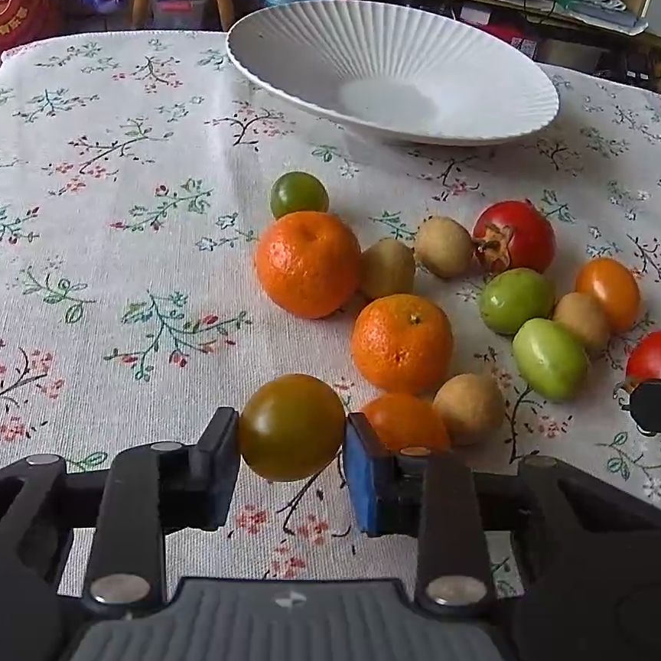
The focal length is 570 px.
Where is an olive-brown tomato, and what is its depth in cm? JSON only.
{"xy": [291, 428], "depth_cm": 13.9}
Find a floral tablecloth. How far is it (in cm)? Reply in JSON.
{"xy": [62, 259], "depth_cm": 23.7}
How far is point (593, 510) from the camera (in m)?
0.078
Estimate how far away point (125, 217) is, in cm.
25.8
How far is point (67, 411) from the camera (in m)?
0.186
